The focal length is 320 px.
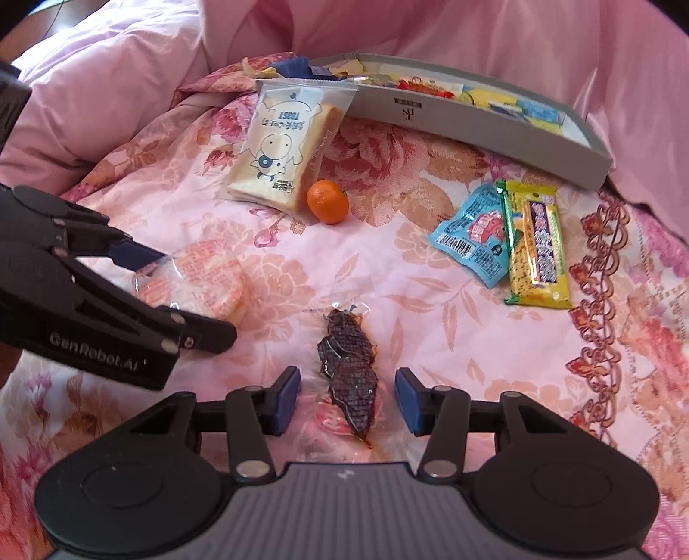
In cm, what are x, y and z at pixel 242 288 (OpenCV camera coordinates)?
(-6.0, -0.7, 17.5)

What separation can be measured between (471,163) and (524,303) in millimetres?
131

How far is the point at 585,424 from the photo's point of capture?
0.448ft

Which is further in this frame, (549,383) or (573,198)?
(573,198)

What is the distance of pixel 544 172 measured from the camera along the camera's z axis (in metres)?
0.221

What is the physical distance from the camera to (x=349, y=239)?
0.785 feet

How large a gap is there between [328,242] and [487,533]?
0.712ft

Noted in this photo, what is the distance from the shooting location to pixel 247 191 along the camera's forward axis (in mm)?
258

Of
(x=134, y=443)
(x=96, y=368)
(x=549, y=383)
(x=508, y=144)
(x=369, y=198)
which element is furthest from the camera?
(x=369, y=198)

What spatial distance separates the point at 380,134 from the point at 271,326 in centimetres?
21.0

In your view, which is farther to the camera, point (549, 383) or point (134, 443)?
point (549, 383)

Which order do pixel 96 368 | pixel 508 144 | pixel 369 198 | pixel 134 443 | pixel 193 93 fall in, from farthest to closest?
pixel 193 93 → pixel 369 198 → pixel 508 144 → pixel 96 368 → pixel 134 443

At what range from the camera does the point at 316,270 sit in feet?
0.712

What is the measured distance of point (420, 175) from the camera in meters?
0.270

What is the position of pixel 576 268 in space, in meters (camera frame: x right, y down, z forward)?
(0.197, -0.027, 0.222)

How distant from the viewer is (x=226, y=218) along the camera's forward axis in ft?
0.807

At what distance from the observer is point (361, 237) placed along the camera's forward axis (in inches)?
9.48

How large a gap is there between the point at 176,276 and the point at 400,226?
170mm

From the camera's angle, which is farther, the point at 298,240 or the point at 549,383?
the point at 298,240

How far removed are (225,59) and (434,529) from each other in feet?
1.661

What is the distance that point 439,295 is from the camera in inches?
8.09

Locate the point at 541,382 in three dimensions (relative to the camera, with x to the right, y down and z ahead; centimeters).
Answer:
(11.5, 4.9, 16.1)

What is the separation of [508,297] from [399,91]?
18.3 cm
